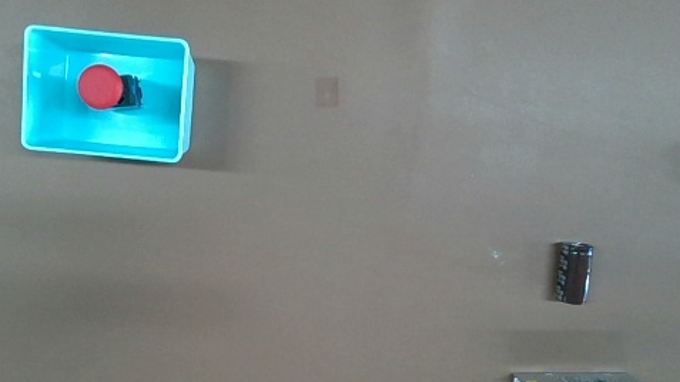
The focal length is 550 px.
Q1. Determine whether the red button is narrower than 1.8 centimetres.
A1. nope

